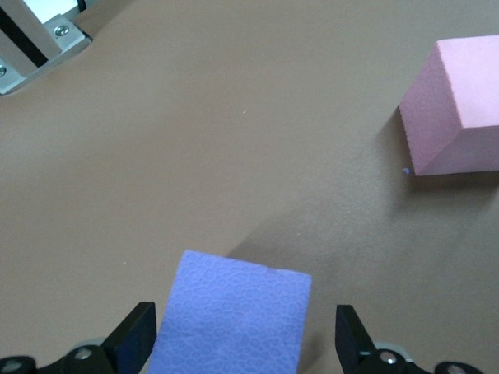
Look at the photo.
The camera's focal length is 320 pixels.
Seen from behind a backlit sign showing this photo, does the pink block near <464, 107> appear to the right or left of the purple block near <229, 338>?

Left.

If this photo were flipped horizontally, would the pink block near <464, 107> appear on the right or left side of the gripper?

Left.

